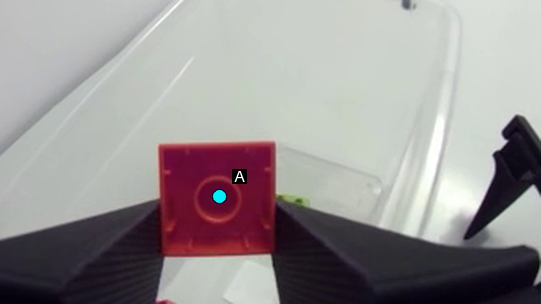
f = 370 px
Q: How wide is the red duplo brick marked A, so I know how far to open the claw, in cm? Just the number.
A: 3.2
